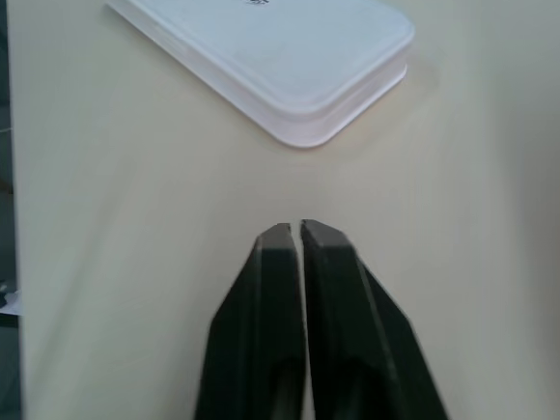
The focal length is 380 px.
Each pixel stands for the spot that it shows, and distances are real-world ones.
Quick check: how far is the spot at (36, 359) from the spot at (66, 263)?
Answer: 1.4 in.
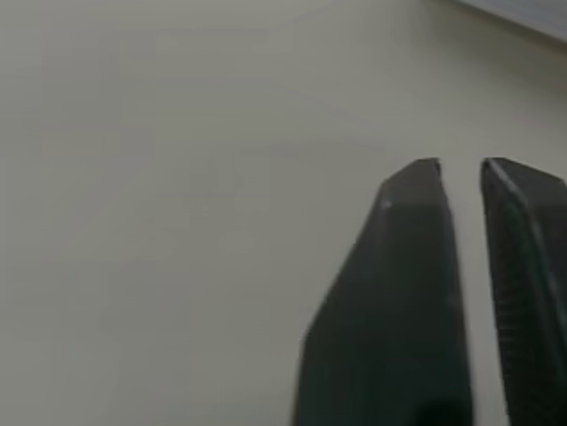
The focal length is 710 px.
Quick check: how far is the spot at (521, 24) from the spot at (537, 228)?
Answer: 3.3 in.
